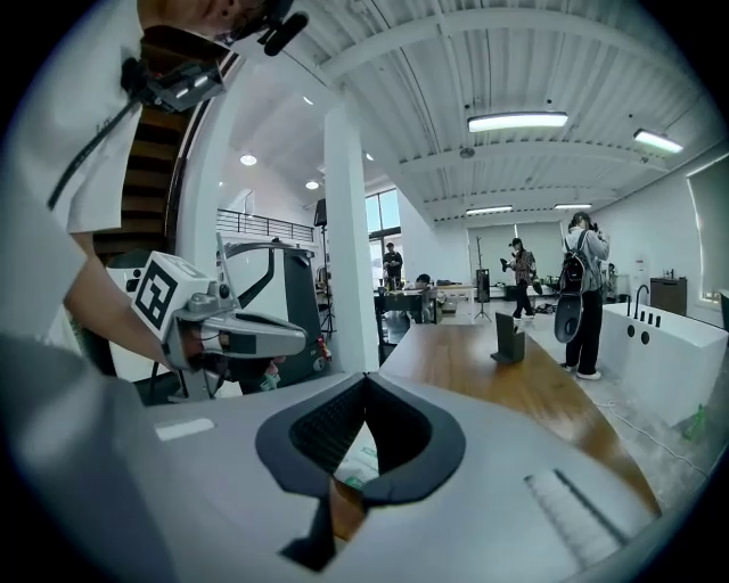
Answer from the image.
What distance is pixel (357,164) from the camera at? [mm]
Somewhere near 1196 mm.
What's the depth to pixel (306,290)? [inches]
That's 51.5 in.
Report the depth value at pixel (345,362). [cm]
It's roughly 126.6 cm from the lens.
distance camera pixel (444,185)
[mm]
The depth is 3145 mm.
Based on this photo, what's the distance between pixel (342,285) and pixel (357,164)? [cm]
Looks like 97.3 cm.
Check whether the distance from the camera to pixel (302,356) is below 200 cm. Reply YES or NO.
YES.
